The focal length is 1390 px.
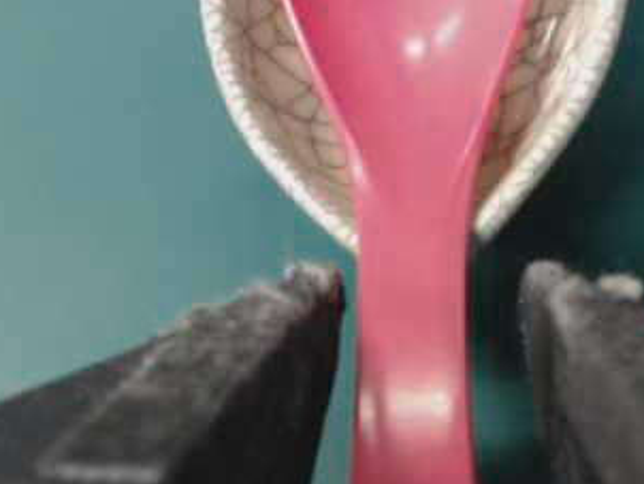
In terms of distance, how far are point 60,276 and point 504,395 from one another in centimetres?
7.2

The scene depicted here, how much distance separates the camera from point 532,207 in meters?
0.214

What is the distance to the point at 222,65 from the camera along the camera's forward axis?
20.4cm

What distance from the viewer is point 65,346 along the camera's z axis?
0.702 ft

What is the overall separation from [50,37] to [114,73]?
0.015 meters

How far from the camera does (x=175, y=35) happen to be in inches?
9.58

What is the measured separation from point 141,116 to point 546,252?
0.073 m

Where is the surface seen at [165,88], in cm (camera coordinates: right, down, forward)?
(-2.6, -2.6, 23.8)

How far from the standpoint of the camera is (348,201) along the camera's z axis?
195 mm

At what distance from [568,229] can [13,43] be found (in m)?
0.104

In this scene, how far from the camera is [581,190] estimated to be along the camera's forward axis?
0.701ft

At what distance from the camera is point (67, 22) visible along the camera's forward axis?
0.249 meters

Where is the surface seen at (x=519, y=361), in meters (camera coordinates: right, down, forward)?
(0.029, 0.017, 0.200)

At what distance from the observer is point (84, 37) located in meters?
0.247
